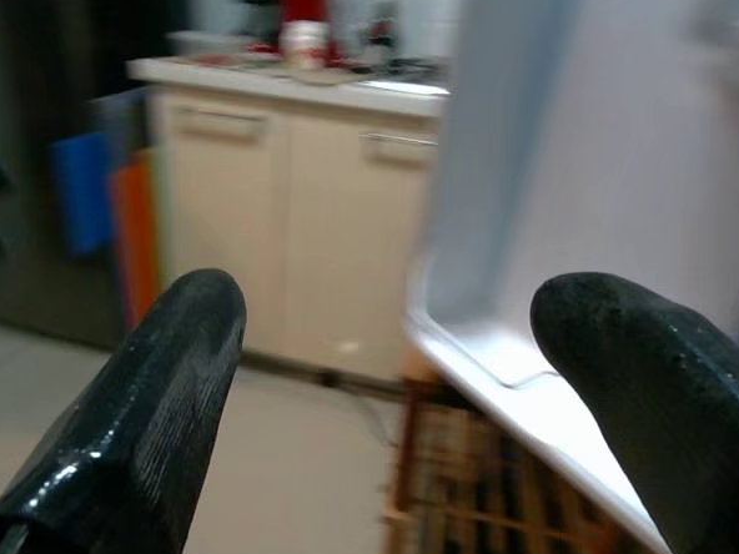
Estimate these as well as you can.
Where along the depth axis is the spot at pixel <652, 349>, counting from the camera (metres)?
0.074 metres

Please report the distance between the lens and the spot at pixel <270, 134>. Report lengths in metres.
0.974 metres

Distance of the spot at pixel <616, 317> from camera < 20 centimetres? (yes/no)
yes

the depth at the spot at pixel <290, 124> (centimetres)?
95.7 centimetres

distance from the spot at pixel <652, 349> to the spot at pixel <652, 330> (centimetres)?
0.3 centimetres

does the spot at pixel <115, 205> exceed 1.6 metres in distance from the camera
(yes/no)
no

